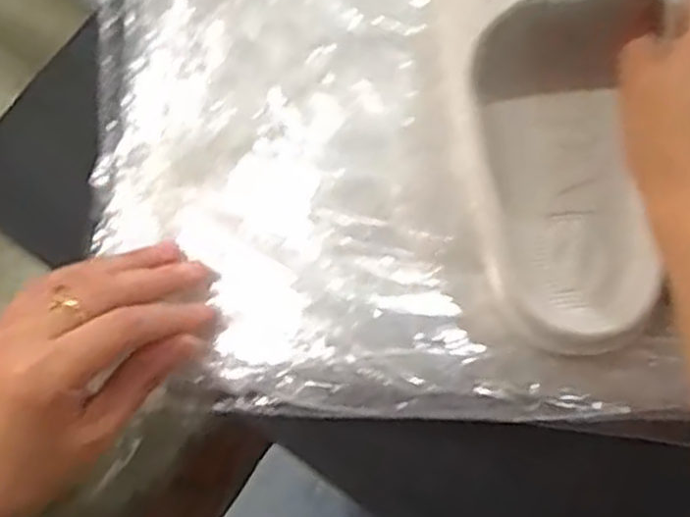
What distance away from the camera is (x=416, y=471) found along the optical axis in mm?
384

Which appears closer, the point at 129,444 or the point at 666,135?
the point at 666,135

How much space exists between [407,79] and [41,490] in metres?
0.25

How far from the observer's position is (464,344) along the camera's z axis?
1.171ft

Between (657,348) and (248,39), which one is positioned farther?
(248,39)

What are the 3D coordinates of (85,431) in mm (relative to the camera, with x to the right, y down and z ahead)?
(-106, 73, 333)

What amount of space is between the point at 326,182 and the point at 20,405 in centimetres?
16.7

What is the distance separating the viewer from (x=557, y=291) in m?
0.34

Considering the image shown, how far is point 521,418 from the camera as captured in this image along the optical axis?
347 mm

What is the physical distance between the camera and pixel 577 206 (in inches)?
14.21

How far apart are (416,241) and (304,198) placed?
0.06 metres

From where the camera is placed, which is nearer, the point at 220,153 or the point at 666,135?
the point at 666,135

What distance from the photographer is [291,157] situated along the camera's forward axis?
39.0 cm

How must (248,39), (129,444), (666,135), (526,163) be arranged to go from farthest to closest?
(129,444) → (248,39) → (526,163) → (666,135)

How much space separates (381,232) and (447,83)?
3.32 inches

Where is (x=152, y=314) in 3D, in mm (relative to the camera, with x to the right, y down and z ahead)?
(-79, 24, 337)

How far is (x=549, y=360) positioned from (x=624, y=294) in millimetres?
46

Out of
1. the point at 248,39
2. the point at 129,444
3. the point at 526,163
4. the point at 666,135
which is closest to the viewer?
the point at 666,135

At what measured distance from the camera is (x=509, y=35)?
39.0cm

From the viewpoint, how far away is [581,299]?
0.34m

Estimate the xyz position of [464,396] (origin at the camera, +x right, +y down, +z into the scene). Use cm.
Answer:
(5.7, 6.5, 35.3)

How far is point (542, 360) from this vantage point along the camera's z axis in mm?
353

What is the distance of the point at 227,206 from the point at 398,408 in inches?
4.98
